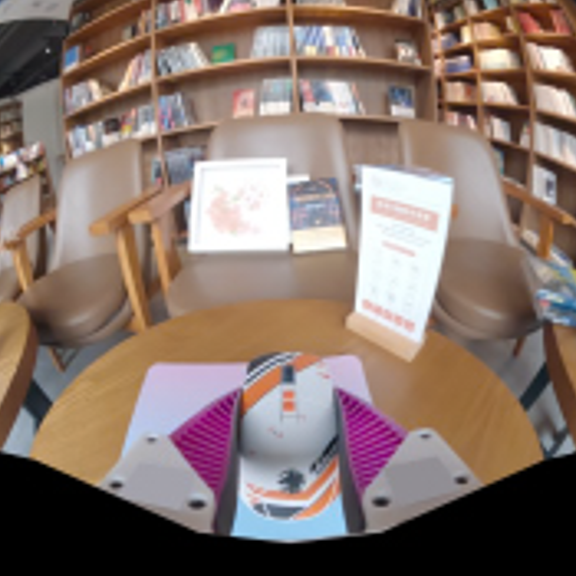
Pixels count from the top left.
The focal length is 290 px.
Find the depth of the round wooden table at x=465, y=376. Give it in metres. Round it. 0.29 m
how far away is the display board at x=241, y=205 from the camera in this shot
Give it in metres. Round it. 0.82 m
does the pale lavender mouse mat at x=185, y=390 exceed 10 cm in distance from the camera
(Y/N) Y
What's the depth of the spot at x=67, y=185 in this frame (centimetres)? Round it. 83 cm
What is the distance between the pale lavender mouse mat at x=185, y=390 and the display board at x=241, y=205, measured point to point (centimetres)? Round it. 63 cm
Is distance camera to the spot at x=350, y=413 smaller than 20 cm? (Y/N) Y
